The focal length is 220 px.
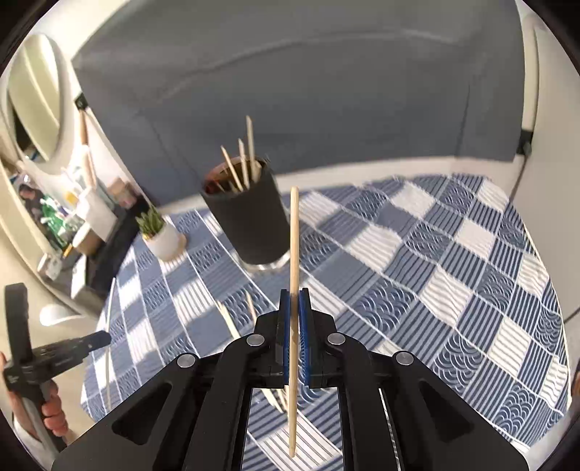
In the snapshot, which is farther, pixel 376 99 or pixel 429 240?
pixel 376 99

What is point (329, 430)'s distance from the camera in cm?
19.2

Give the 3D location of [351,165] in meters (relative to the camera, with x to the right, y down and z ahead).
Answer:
(0.149, -0.183, 0.502)

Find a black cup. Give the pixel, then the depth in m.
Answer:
(249,217), 0.291 m

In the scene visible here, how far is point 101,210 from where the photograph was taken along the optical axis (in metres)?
0.49

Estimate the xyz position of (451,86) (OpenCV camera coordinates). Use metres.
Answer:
(0.352, -0.336, 0.296)

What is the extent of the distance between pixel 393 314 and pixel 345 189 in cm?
28.4

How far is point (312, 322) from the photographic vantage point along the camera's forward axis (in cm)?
9.1

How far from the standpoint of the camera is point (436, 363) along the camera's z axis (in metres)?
0.21

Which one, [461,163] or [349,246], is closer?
[349,246]

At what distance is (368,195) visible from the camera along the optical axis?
1.408ft

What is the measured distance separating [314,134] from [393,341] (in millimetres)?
424

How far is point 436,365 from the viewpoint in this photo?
206 mm

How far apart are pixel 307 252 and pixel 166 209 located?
0.53m

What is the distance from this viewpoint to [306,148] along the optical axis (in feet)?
1.56

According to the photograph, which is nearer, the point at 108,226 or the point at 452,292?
the point at 452,292

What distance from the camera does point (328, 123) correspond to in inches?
16.72

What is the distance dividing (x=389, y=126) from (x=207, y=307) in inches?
20.31
